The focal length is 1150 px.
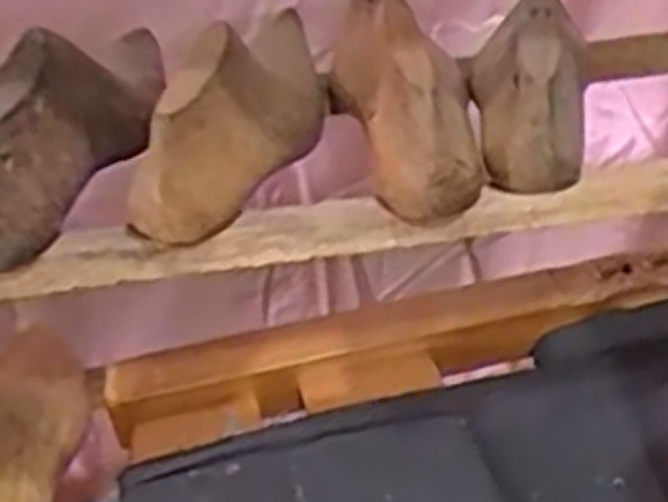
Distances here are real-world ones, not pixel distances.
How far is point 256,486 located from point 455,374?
164 mm

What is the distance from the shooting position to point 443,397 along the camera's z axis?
730 mm

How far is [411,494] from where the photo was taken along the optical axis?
66.4cm

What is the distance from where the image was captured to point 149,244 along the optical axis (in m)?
0.59

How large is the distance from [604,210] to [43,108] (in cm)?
28.4

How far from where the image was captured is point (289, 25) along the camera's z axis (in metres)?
0.75

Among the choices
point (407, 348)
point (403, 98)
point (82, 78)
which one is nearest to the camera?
point (403, 98)

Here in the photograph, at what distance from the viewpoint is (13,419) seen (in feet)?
2.50

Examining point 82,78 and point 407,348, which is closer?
point 82,78

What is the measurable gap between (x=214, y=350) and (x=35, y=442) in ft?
0.40

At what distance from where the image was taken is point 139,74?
2.523 ft

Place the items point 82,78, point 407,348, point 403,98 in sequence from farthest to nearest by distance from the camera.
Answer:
1. point 407,348
2. point 82,78
3. point 403,98

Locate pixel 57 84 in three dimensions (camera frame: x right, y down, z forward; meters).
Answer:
(-0.140, -0.086, 0.642)

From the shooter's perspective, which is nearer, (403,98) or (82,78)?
(403,98)

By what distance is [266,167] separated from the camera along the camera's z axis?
0.62 m

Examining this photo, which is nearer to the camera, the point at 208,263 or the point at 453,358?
the point at 208,263

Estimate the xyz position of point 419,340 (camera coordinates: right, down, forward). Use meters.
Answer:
(0.058, 0.060, 0.778)

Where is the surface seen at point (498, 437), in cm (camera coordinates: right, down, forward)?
(10.1, 11.6, 70.5)

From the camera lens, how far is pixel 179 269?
605 mm

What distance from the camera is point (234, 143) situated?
59.4 centimetres

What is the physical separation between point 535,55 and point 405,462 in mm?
256

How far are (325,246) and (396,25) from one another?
4.94 inches
